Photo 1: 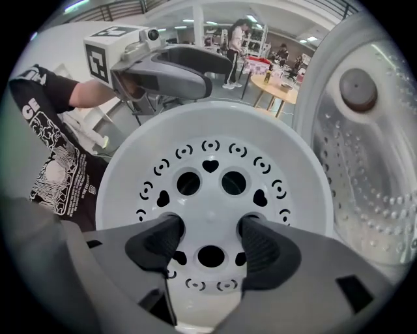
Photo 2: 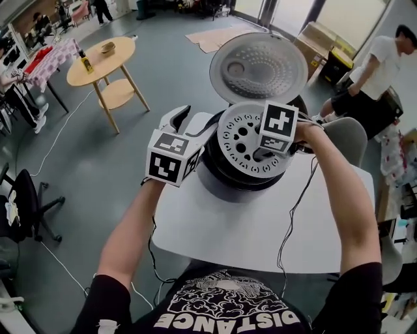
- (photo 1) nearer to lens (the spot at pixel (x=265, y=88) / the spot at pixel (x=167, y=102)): the spot at pixel (x=265, y=88)
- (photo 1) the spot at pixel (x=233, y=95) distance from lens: 1.85 metres
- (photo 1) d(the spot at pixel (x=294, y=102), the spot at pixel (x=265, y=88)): 0.29 metres
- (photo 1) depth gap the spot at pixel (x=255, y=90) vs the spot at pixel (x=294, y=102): 1.35 metres
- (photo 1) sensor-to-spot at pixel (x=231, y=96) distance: 1.83 metres
